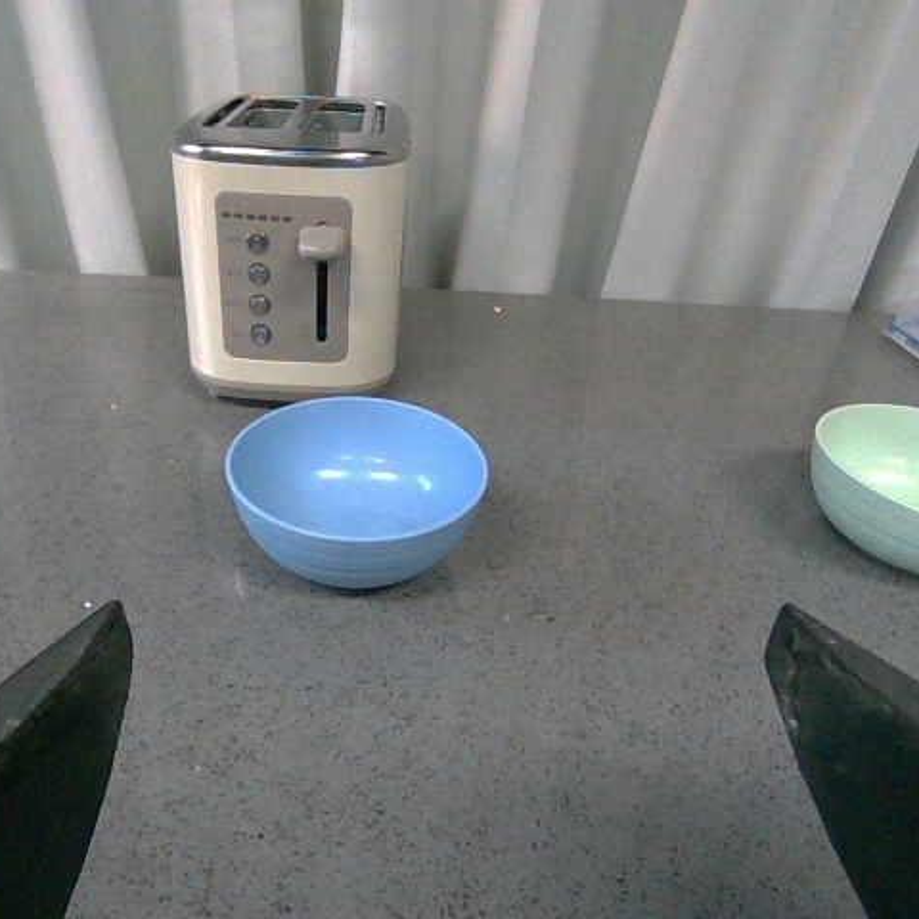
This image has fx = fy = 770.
[INFO] end effector to the blue bowl at (355, 489) axial: 30.8 centimetres.
[INFO] left/right shift for the blue bowl at (355, 489): 1.7 centimetres left.
